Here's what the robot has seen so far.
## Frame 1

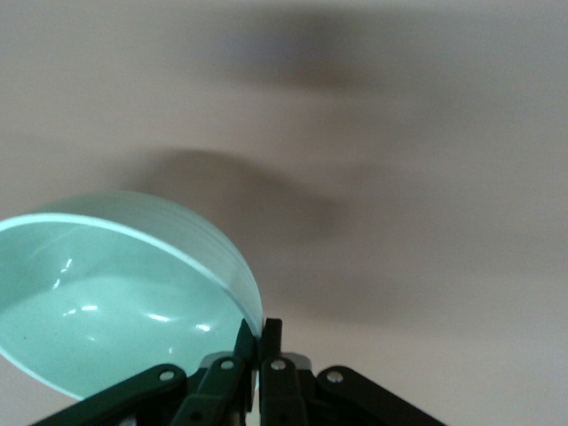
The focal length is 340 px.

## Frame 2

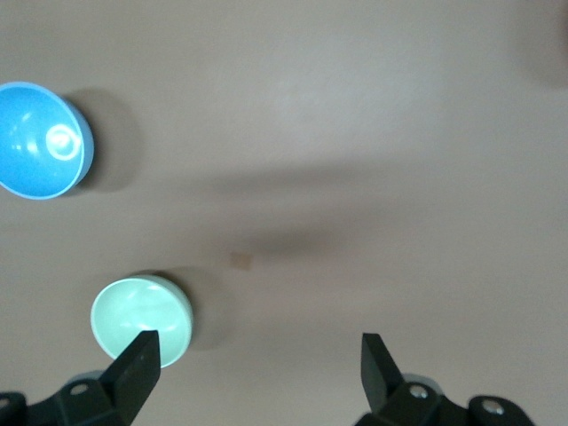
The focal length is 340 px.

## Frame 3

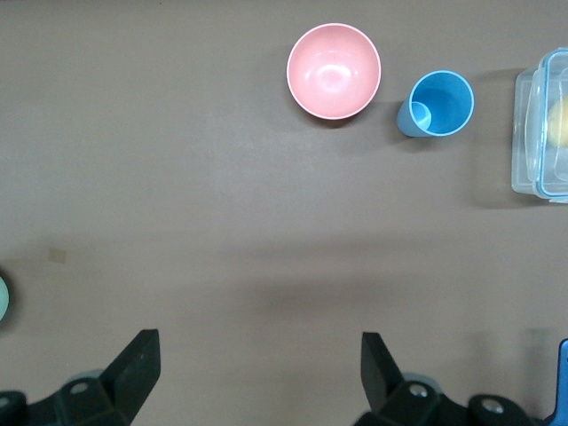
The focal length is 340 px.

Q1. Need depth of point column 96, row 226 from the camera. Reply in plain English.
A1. Its depth is about 0.577m.

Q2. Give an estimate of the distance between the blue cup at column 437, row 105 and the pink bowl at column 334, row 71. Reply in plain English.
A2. roughly 0.165m

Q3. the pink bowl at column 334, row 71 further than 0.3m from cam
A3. Yes

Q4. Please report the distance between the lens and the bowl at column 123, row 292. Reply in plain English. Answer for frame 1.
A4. Roughly 0.190m.

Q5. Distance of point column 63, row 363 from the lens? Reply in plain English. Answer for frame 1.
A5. Depth: 0.175m.

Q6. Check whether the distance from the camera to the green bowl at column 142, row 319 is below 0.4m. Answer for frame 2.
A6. No

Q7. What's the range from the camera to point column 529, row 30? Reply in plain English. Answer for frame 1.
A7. 0.161m or so.

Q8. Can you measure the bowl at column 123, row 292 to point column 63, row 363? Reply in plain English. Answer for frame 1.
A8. About 0.044m, straight-line.

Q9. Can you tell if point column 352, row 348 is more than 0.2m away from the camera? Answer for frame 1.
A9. Yes

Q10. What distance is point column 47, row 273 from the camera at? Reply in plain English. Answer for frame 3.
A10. The depth is 0.586m.

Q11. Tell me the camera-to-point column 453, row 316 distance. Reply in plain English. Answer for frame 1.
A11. About 0.261m.

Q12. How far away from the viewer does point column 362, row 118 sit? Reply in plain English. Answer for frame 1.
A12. 0.189m or so.

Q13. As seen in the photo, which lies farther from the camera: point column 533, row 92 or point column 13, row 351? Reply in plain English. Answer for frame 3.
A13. Point column 13, row 351, I'd say.

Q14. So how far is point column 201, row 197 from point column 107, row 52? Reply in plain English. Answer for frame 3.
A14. About 0.279m apart.

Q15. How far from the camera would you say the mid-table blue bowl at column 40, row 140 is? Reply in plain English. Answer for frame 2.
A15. The camera is 0.447m from the mid-table blue bowl at column 40, row 140.

